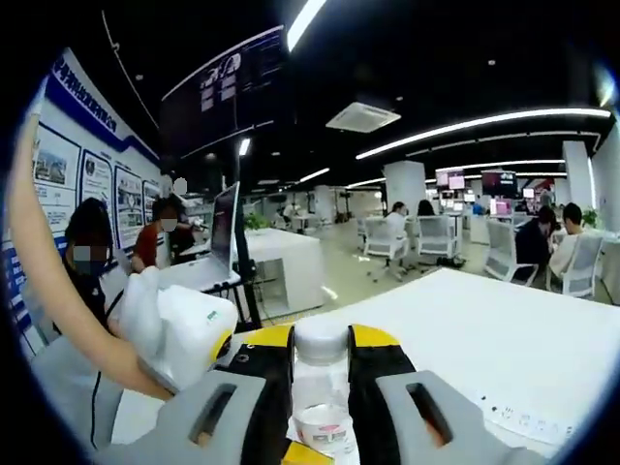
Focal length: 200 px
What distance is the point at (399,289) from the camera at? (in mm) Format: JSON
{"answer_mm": 689}

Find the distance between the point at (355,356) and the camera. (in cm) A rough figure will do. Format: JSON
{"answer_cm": 8}

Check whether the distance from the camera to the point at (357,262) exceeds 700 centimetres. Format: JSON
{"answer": false}

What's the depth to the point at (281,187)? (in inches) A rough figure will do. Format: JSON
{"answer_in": 199}

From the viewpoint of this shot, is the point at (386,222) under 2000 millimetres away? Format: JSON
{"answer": false}

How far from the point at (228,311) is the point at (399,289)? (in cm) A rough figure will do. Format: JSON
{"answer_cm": 69}

